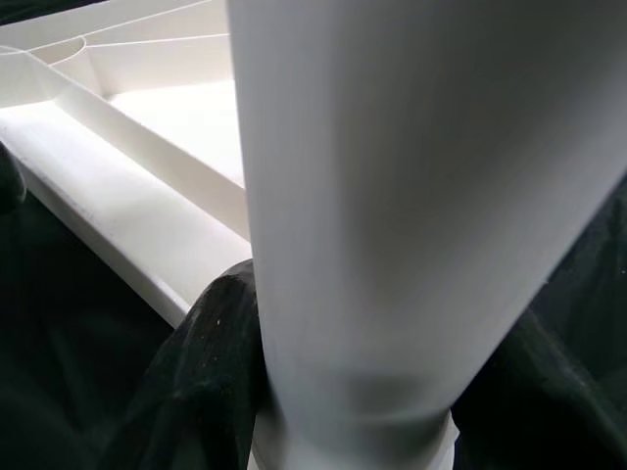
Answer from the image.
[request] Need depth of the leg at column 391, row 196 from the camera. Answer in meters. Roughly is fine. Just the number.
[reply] 0.05
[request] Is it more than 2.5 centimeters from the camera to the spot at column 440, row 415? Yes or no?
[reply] yes
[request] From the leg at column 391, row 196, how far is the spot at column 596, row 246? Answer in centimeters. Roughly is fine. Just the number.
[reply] 18
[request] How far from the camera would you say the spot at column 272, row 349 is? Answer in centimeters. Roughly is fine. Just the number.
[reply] 6
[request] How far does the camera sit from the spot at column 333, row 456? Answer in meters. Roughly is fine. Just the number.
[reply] 0.06
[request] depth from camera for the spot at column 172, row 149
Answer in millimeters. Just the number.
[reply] 183
